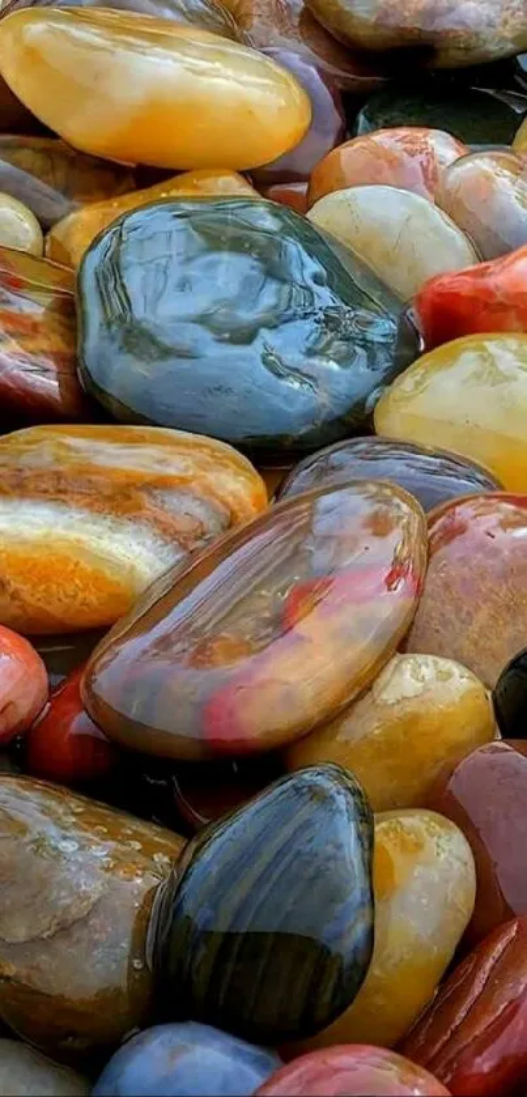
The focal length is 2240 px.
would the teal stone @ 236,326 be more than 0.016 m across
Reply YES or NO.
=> YES
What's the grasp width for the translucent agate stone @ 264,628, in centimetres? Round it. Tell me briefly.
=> The real width of the translucent agate stone @ 264,628 is roughly 3 cm.
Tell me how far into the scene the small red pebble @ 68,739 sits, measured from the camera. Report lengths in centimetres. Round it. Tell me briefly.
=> From the viewpoint of this photo, the small red pebble @ 68,739 is 30 cm away.
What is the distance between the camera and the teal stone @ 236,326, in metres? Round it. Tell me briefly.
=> In this image, the depth of the teal stone @ 236,326 is roughly 0.35 m.
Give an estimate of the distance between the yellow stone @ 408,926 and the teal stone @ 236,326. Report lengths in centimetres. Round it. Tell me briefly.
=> The 3D distance between the yellow stone @ 408,926 and the teal stone @ 236,326 comes to 12 cm.
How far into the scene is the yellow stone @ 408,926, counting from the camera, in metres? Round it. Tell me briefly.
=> The z-distance from the camera to the yellow stone @ 408,926 is 0.27 m.
